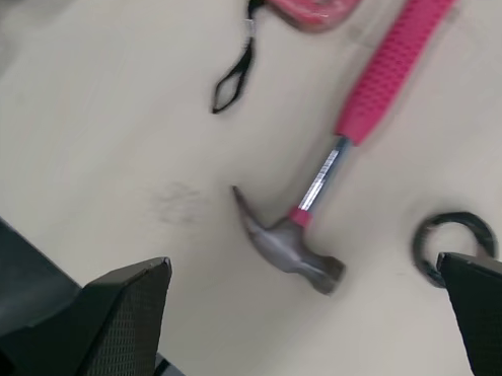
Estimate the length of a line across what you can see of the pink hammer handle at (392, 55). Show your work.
Actual size: about 2.0 cm
Opposite edges: (379, 47), (413, 67)
Apparent size = sqrt((413 - 379)^2 + (67 - 47)^2) = 39 px
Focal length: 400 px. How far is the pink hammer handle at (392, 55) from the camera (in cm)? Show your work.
Depth = focal length * actual size / apparent size = 400 * 2.0 / 39 = 20.5 cm
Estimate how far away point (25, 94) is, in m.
0.21
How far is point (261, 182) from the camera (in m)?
0.21
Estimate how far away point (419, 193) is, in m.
0.21
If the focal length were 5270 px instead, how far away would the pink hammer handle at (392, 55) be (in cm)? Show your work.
Depth = focal length * actual size / apparent size = 5270 * 2.0 / 39 = 270.3 cm
